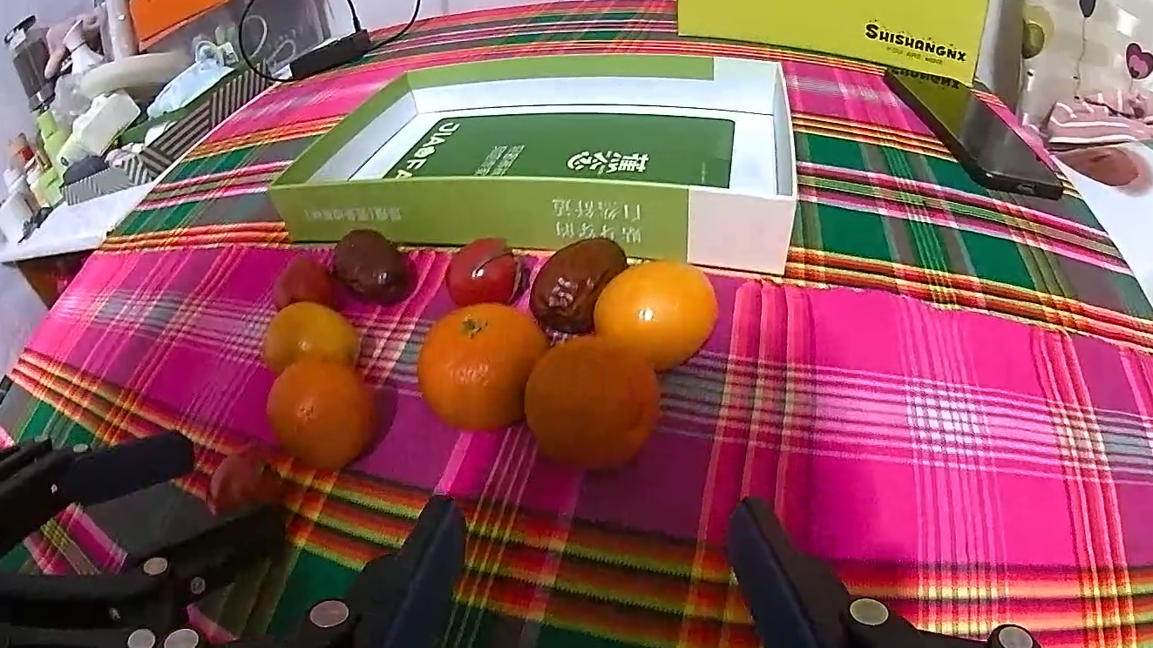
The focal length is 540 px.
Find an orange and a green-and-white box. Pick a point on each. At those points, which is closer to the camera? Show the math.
Orange: pixel (477, 358), depth ≈ 14.8 cm
Green-and-white box: pixel (661, 154), depth ≈ 25.8 cm
Comparison: 14.8 < 25.8
Closer: orange
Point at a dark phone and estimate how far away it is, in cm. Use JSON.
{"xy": [971, 130], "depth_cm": 25.7}
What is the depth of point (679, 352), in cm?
16.0
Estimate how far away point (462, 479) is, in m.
0.156
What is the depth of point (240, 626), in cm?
12.8
